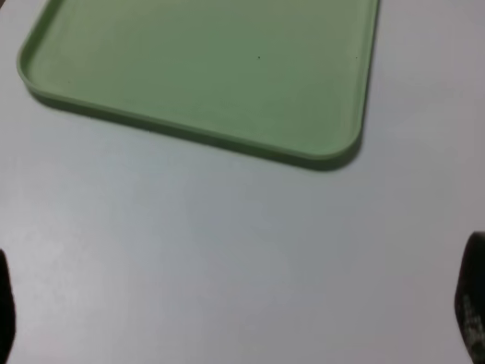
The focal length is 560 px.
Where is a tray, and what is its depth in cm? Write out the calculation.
Position in the image: (208, 23)
Endpoints: (48, 3), (373, 47)
Size in pixels = √((373 − 48)² + (47 − 3)²) = 328 px
True size ≈ 27.5 cm
Depth = focal length × true size / size in pixels = 560 × 27.5 / 328 = 47.0 cm
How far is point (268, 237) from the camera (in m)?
0.38
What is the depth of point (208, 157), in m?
0.41
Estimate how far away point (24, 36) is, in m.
0.47
